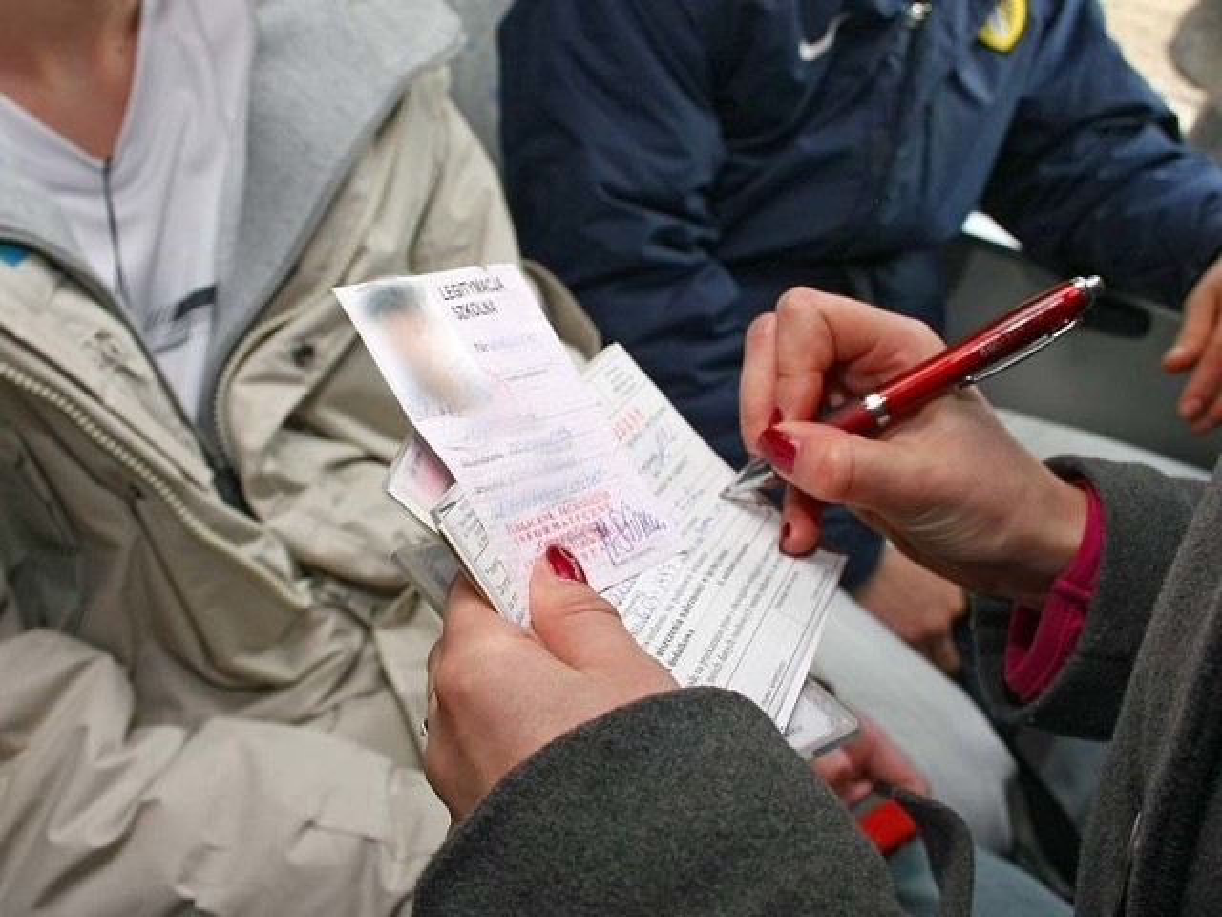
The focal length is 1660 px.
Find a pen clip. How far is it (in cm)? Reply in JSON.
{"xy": [1016, 356], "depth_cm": 47.8}
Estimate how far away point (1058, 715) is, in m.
0.497
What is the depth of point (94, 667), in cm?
50.7
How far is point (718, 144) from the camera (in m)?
0.661
